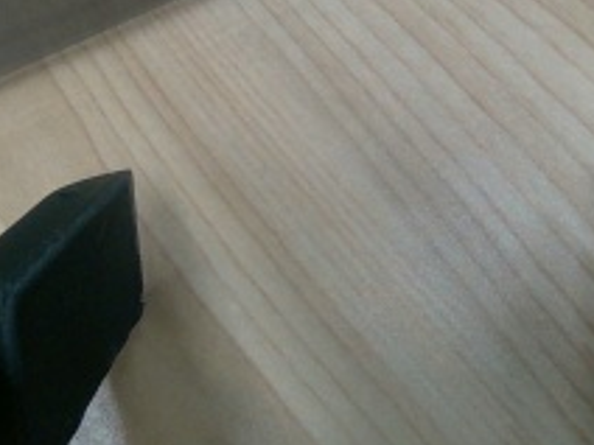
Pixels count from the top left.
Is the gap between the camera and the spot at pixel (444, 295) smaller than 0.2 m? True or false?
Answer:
true
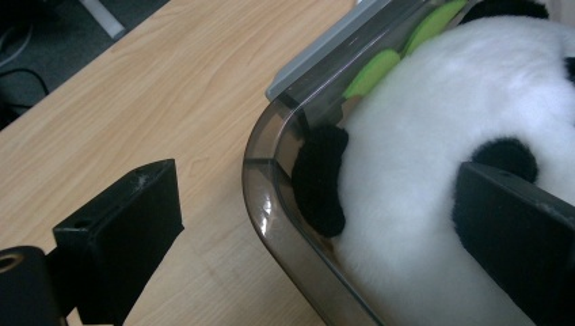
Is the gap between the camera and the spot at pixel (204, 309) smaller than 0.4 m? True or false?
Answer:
true
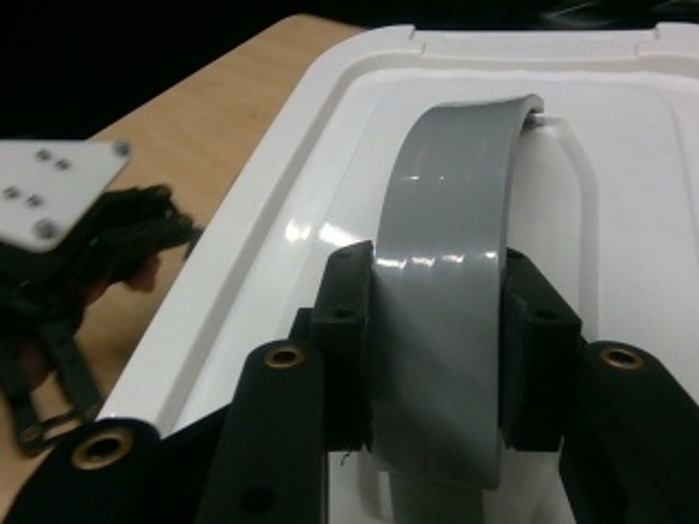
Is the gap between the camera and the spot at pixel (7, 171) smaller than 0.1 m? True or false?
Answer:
false
